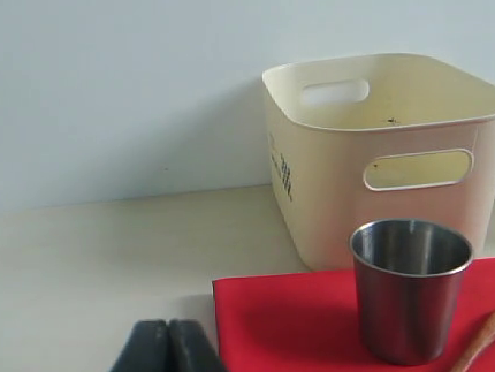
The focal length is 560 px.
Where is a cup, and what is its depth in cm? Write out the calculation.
Pixel: (411, 262)
Endpoints: (410, 219), (410, 364)
Size in the image = 364 - 219 = 145 px
True size: about 9.7 cm
Distance from the camera = focal length * true size / size in the image = 560 * 9.7 / 145 = 37.5 cm
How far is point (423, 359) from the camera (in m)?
0.371
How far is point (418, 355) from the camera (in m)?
0.369
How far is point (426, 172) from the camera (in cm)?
54.6
